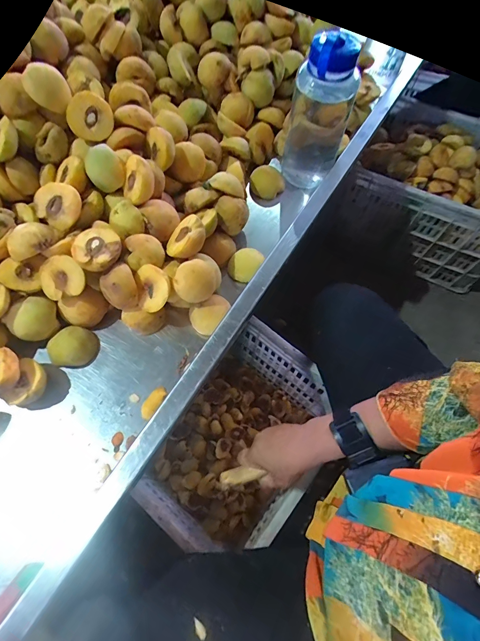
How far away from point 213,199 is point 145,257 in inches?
5.89

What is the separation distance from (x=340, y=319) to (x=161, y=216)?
0.321 metres

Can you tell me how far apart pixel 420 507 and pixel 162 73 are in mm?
775

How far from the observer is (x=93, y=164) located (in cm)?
46.8

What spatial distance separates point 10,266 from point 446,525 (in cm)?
53.3

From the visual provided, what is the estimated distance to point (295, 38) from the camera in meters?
0.752

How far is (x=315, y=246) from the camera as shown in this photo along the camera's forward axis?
1.129 m

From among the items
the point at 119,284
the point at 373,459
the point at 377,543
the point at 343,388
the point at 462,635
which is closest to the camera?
the point at 462,635

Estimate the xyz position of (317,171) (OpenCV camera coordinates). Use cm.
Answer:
(14.4, -27.8, 62.2)

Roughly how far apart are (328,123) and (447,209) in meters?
0.437

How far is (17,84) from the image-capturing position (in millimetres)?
462

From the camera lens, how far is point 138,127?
20.07 inches

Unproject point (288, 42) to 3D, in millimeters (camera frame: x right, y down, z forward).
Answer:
(101, -575, 692)

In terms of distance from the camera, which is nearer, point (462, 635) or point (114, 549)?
point (462, 635)

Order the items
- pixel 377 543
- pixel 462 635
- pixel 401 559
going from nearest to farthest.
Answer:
pixel 462 635 → pixel 401 559 → pixel 377 543

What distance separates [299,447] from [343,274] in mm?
854

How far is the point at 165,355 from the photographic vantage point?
461mm

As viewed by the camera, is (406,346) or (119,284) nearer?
(119,284)

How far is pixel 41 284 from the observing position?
0.430 m

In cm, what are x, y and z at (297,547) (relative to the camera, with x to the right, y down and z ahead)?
(12.2, 48.3, 71.1)

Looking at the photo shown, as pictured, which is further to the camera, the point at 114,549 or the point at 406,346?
the point at 406,346

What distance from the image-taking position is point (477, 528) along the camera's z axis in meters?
0.216

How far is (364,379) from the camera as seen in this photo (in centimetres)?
58.5
